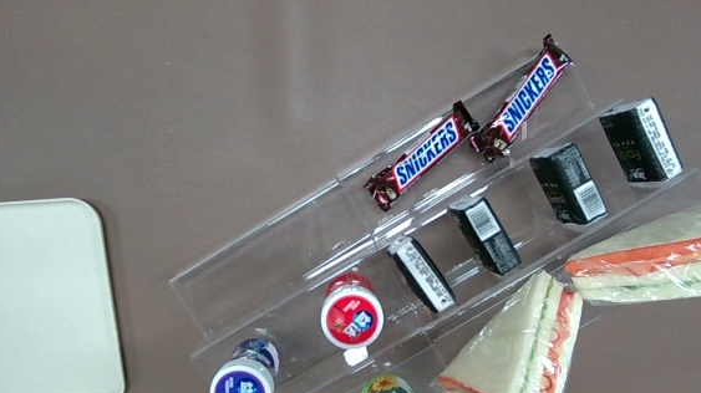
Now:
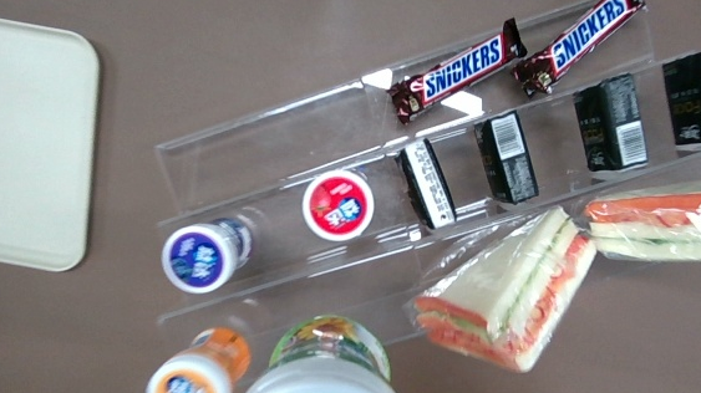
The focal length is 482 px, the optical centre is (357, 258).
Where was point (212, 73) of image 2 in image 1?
[203, 203]
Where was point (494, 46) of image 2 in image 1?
[450, 128]
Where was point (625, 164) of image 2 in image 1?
[589, 219]
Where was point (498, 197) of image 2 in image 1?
[487, 268]
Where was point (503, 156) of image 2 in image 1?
[483, 237]
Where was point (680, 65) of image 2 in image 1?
[614, 120]
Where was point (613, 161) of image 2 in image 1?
[577, 218]
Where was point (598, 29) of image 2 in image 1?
[536, 93]
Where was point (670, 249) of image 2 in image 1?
[644, 292]
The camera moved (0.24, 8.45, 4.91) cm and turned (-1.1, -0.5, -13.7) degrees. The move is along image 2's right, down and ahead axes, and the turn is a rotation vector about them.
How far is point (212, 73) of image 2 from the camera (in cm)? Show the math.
In image 1: (203, 203)
Lens distortion: small
Without the rotation = (203, 203) rotated by (1.1, 0.5, 13.7) degrees = (226, 159)
Shift in y = 159 - 73 = 86 px
Pixels from centre = 159 - 258 = -99 px
Depth = (focal length * move down - pixels from centre * move ahead) / shift = (482 * 8.45 - (-99) * 4.91) / 86 = (4072.9 - (-486.09)) / 86 = 4558.99 / 86 = 53.0 cm
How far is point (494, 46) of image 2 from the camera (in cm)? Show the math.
In image 1: (450, 128)
Lens distortion: small
Without the rotation = (450, 128) rotated by (1.1, 0.5, 13.7) degrees = (484, 144)
Shift in y = 144 - 46 = 98 px
Pixels from centre = 144 - 258 = -114 px
Depth = (focal length * move down - pixels from centre * move ahead) / shift = (482 * 8.45 - (-114) * 4.91) / 98 = (4072.9 - (-559.74)) / 98 = 4632.64 / 98 = 47.3 cm
